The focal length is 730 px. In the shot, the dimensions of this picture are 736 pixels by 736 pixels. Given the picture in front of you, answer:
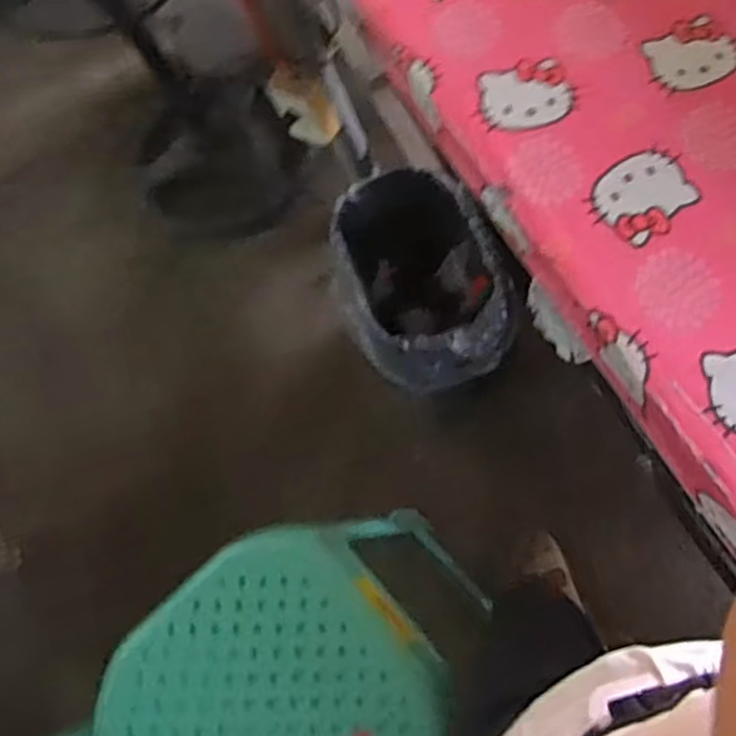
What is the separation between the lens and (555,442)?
136.5 cm

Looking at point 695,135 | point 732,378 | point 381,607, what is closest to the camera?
point 732,378

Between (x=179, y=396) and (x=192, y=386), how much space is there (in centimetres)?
3.1

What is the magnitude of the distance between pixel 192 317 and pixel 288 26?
0.720 meters

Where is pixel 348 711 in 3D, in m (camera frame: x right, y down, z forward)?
(-0.002, 0.309, 0.744)

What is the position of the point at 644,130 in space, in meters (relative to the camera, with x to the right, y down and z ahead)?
(0.235, -0.203, 0.570)

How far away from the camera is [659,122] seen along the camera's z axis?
568 mm

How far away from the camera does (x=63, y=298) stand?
64.91 inches

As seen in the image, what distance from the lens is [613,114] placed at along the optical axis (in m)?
0.583

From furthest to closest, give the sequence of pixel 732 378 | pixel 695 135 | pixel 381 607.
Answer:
pixel 381 607 → pixel 695 135 → pixel 732 378

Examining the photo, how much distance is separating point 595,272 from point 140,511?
1.335 meters

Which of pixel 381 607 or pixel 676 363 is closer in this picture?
pixel 676 363

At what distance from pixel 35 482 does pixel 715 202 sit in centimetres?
146.5

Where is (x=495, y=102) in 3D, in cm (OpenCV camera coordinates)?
(11.4, -23.6, 61.6)

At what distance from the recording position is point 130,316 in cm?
166.8

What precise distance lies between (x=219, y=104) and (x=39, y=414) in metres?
0.700

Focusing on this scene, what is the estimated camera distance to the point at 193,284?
1660mm

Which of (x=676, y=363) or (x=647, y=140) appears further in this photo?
(x=647, y=140)

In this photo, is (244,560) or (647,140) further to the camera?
(244,560)

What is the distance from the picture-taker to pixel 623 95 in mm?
584

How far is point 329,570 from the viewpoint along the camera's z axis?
2.605 feet

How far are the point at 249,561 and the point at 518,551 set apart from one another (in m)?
0.629

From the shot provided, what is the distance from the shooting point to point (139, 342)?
1675 millimetres
